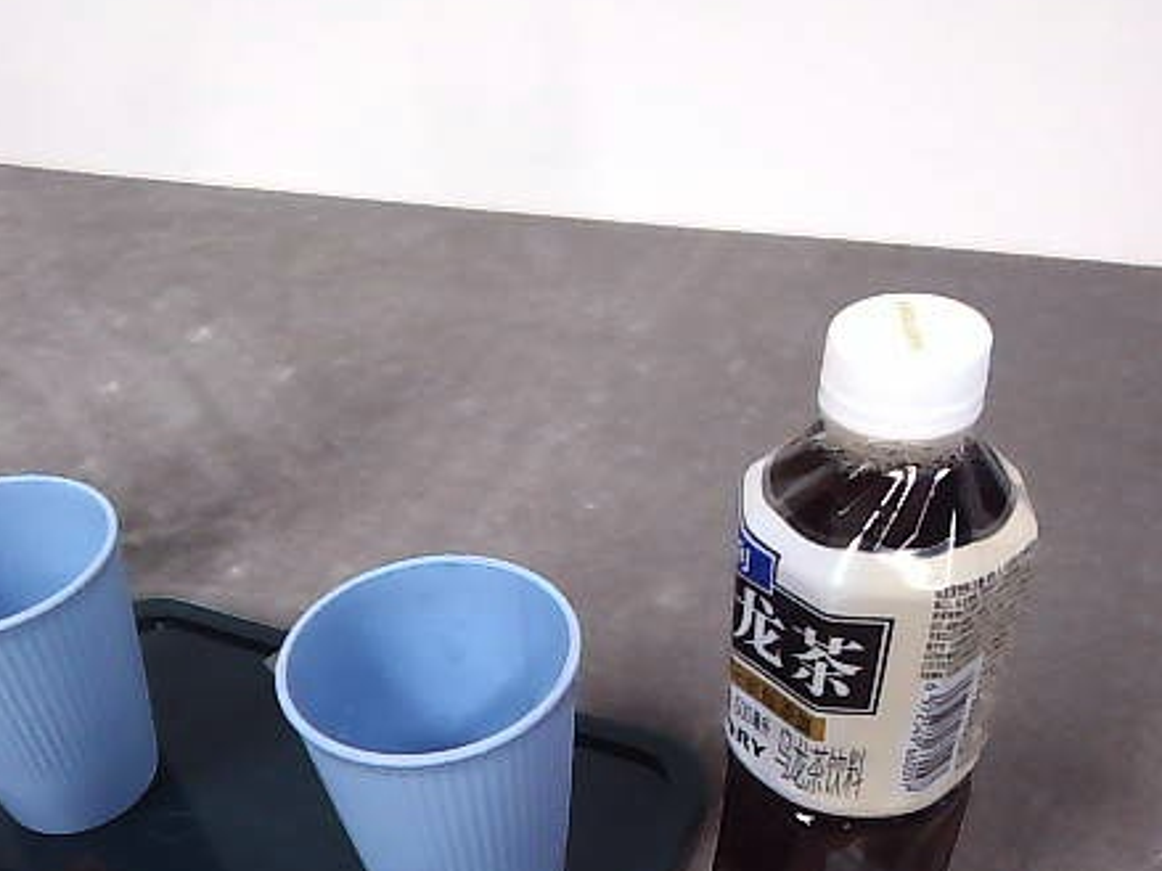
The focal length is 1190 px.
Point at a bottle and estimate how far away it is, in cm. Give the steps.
Pixel: (888, 533)
Opposite edges: (731, 649), (1002, 673)
Span in pixels = sqrt((1002 - 731)^2 + (673 - 649)^2) = 272 px
Physical span ≈ 5.7 cm
Distance = focal length * physical span / span in pixels = 1190 * 5.7 / 272 = 24.9 cm
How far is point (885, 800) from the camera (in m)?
0.271
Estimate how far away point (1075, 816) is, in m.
0.387
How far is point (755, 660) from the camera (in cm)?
26.6
